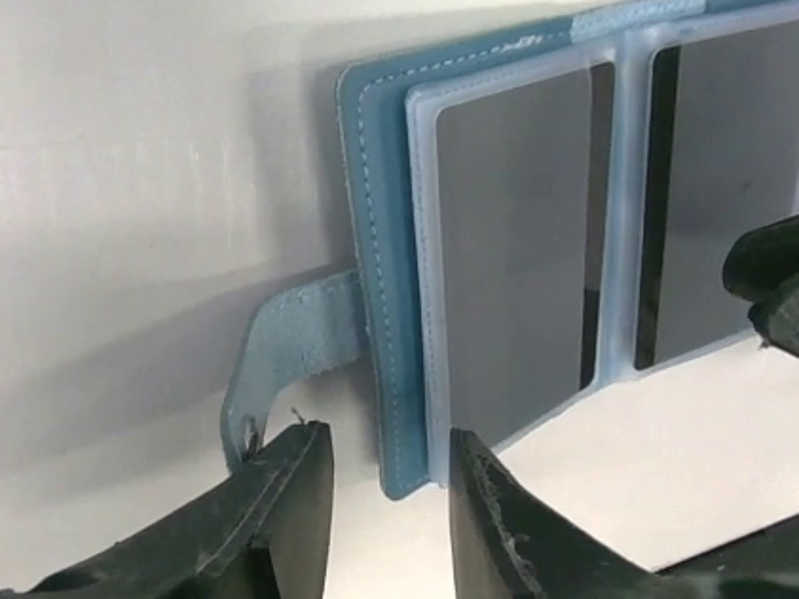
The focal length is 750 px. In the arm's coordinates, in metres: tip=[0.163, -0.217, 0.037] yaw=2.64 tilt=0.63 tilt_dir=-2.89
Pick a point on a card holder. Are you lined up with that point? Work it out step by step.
Card holder: at (378, 273)
Going straight down, the gripper lands at: (339, 383)
Offset right in the picture ≈ 0.004 m
Offset up in the picture ≈ 0.031 m
Picture right, in the arm's axes = (cos(yaw), sin(yaw)) = (cos(2.64), sin(2.64)) = (-0.877, 0.481)
Picture up, in the arm's axes = (-sin(yaw), cos(yaw)) = (-0.481, -0.877)
Move = offset right × picture right + offset up × picture up = 0.004 × (-0.877, 0.481) + 0.031 × (-0.481, -0.877) = (-0.018, -0.025) m
Target = tip + move = (0.163, -0.217) + (-0.018, -0.025) = (0.145, -0.242) m
Length of the move = √((-0.018)² + (-0.025)²) = 0.031 m
Lined up (within 0.02 m)? 0.031 ≥ 0.02, so no
